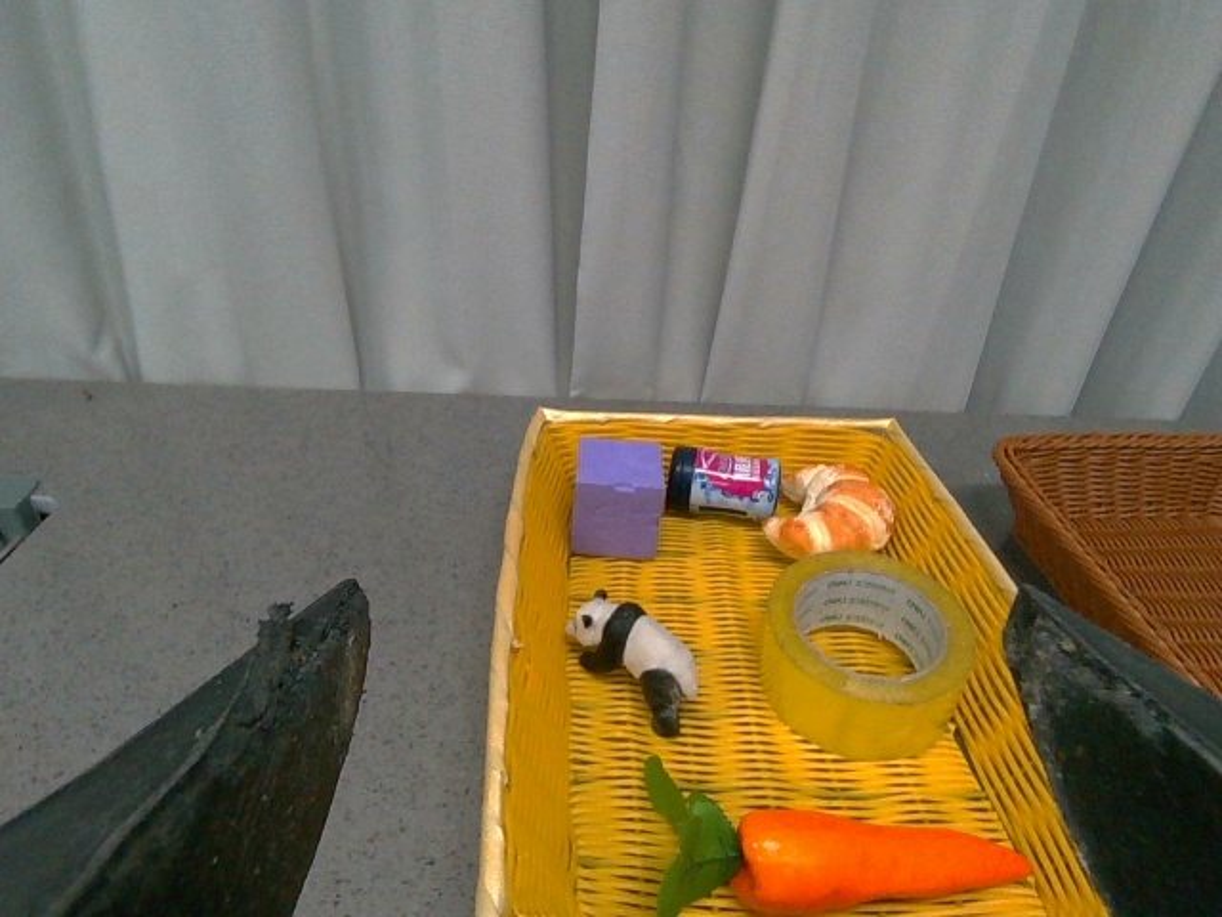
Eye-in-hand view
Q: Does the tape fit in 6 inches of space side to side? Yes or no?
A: Yes.
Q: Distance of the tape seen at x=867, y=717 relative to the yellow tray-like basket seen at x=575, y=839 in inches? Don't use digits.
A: Six inches.
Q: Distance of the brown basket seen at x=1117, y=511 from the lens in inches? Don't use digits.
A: Twenty-three inches.
